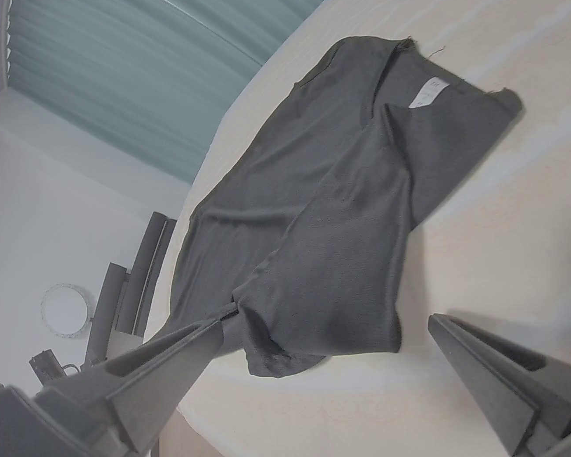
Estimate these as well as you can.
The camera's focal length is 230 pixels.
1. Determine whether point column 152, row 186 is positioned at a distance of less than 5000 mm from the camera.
Yes.
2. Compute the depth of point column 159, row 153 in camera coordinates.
I'd estimate 2149 mm.
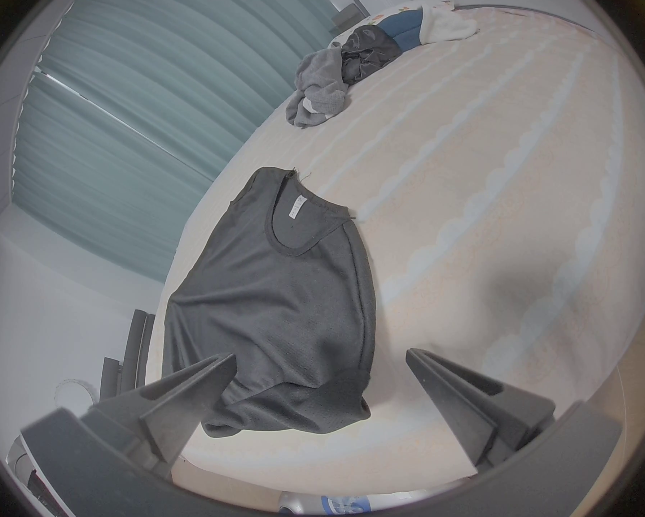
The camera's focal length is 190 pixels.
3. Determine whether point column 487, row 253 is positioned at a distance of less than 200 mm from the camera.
Yes.
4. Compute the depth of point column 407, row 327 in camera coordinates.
I'd estimate 108 mm.
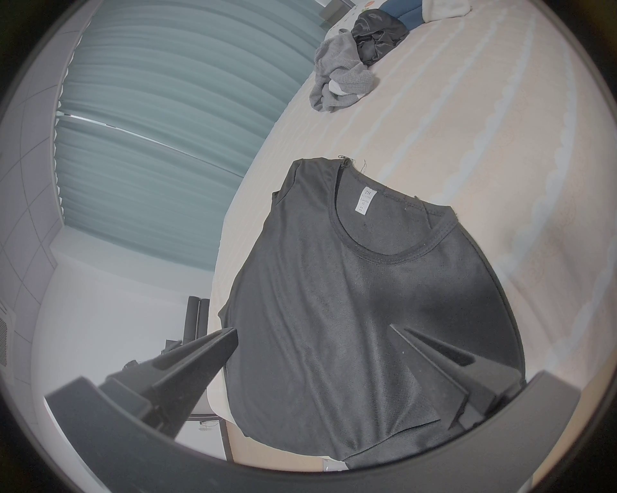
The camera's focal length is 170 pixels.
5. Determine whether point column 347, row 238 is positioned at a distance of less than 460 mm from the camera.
Yes.
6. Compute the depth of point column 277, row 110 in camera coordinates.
I'd estimate 1132 mm.
